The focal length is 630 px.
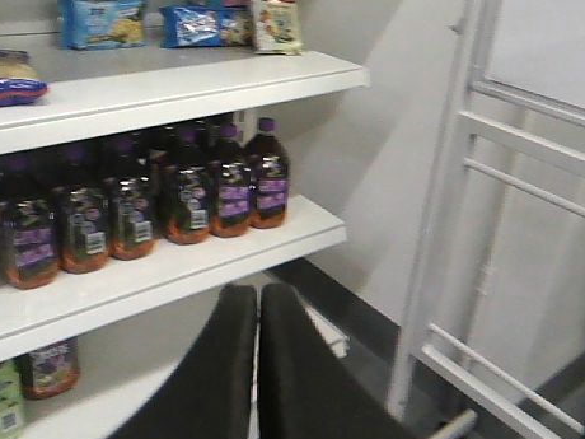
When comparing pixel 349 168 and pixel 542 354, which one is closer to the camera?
pixel 542 354

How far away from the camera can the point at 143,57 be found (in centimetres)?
103.3

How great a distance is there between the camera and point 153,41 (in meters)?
1.15

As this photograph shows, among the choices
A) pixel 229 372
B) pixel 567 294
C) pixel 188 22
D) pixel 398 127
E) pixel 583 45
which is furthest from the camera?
pixel 398 127

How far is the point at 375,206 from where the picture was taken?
4.740 feet

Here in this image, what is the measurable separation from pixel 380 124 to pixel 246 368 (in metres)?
1.31

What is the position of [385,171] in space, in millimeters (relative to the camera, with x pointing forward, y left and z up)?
(1389, -204, 106)

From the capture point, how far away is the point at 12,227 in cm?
88.3

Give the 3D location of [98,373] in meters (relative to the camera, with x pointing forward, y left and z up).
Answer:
(1.154, 0.352, -0.278)

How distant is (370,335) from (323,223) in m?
0.47

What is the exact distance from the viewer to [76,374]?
1.11m

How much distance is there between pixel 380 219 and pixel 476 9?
737 millimetres

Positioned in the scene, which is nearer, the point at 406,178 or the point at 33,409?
the point at 33,409

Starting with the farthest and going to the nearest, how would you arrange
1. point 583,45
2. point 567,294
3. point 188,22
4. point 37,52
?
point 567,294, point 188,22, point 37,52, point 583,45

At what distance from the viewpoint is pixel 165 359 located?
120.8cm

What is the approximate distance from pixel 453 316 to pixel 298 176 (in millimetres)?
520

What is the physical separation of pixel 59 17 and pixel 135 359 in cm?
63.9

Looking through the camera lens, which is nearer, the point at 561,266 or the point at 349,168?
the point at 561,266

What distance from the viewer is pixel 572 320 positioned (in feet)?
4.28

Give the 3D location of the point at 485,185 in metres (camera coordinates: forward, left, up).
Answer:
(1.199, -0.358, 0.065)

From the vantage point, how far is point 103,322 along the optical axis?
93.7 centimetres

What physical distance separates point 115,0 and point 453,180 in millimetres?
630

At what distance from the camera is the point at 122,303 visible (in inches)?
37.42
